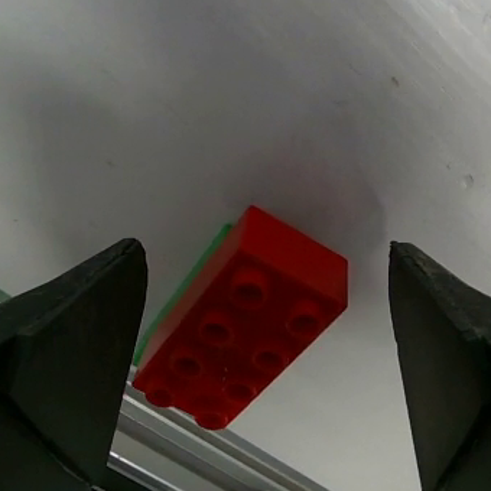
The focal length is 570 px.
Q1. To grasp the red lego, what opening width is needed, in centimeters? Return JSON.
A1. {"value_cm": 3.4}

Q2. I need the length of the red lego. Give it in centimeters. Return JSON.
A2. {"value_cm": 6.4}

